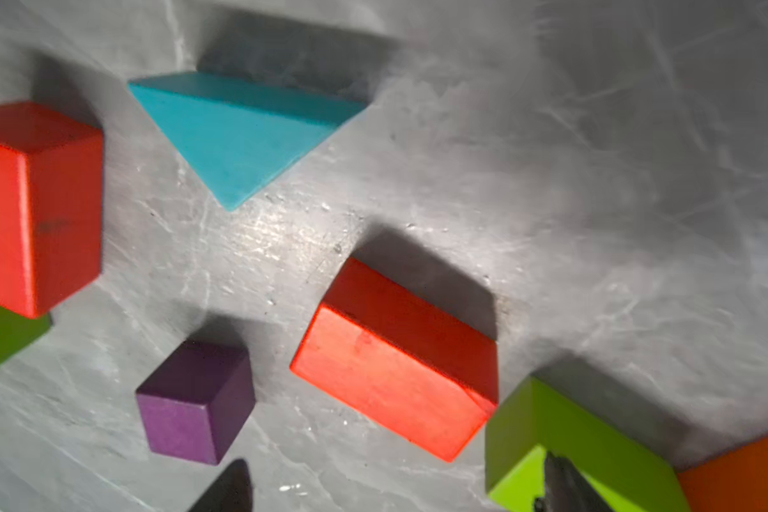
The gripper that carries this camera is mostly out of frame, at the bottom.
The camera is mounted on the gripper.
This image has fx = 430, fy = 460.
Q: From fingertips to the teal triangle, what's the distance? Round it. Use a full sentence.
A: The teal triangle is located 9 centimeters from the end effector's fingertips.
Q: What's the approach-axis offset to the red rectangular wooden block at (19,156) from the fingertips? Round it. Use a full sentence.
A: Along the tool axis, the red rectangular wooden block at (19,156) sits beyond the tool tip by 6 centimeters.
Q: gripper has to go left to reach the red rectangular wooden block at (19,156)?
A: Yes.
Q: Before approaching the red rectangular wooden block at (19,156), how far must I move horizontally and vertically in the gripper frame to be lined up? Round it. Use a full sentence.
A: The alignment correction needed for the red rectangular wooden block at (19,156) in the gripper's own frame is 11 centimeters left and 5 centimeters up.
